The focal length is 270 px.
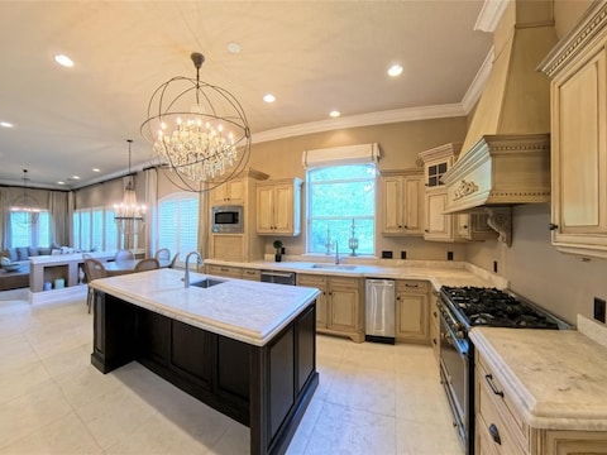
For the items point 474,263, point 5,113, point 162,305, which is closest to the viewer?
point 162,305

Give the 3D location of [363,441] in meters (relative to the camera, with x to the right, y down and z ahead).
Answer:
(0.42, 1.50, 1.90)

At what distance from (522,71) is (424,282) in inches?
89.3

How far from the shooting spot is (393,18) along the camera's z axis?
2219mm

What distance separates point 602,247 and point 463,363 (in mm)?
1070

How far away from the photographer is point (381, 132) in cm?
409

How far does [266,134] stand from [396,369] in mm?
4073

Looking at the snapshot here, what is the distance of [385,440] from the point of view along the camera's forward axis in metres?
1.91

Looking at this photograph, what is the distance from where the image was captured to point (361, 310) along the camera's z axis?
348 cm

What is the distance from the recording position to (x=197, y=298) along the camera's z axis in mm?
2142

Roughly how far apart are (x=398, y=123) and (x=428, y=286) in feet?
7.73

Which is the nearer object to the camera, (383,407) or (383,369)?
(383,407)

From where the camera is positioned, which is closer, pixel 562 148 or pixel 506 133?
pixel 562 148

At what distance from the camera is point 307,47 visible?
2559 mm

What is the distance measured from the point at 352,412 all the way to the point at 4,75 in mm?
4953

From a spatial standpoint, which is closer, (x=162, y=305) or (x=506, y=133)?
(x=506, y=133)

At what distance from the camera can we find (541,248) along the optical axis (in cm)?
194

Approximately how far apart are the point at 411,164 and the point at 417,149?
0.23 metres

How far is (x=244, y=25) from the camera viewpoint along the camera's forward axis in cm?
229

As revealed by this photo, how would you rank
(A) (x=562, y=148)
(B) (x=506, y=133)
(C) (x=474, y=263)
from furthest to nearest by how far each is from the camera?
1. (C) (x=474, y=263)
2. (B) (x=506, y=133)
3. (A) (x=562, y=148)

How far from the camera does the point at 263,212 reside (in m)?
4.59

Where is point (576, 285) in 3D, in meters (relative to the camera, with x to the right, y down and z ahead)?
(1.62, 0.34, 1.61)

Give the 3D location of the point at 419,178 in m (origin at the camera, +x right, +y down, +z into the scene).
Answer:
(1.58, -0.67, 3.69)
